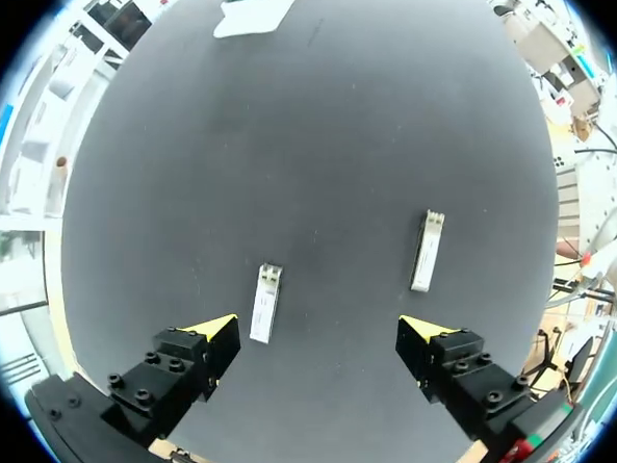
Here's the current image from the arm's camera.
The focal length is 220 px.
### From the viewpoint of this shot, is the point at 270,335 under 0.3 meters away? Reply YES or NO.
YES

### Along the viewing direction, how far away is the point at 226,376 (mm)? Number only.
139

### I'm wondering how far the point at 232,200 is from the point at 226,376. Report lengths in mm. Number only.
138

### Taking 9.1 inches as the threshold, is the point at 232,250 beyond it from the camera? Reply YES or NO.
NO

